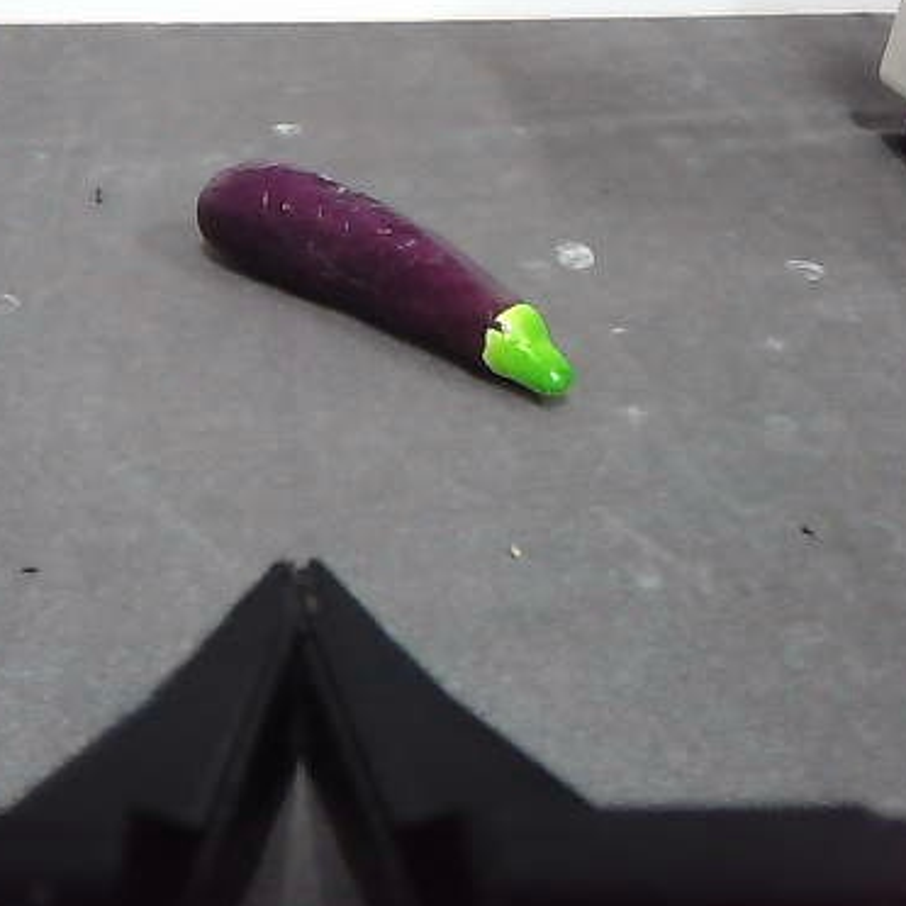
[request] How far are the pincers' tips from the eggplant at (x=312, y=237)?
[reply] around 29.7cm
